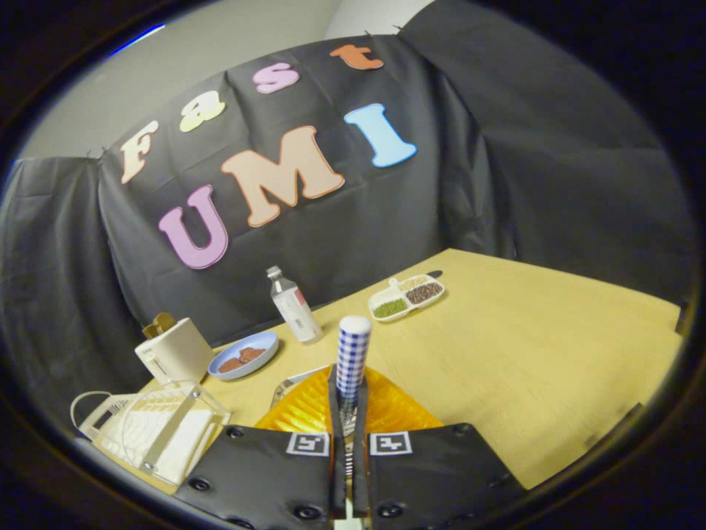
Looking through the camera, the point at (552, 307) is about 0.24m away.
Of the point at (528, 205) and the point at (372, 392), the one farther from the camera is the point at (528, 205).
For the point at (220, 221) versus the point at (535, 311), closer to the camera is the point at (535, 311).
The depth at the point at (226, 168) is 0.76m.
From the viewpoint of this photo, the point at (466, 241) is 0.75m away.
